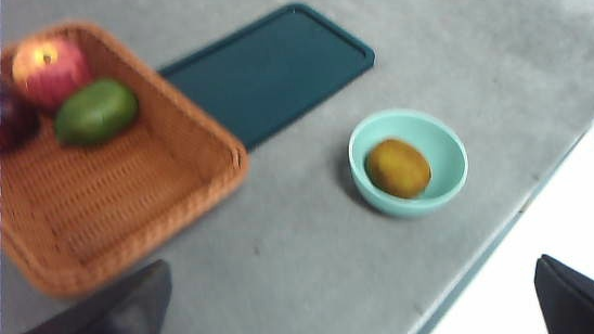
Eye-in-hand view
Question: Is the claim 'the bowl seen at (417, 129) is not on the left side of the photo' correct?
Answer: yes

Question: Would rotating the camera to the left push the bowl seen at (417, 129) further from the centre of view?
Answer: yes

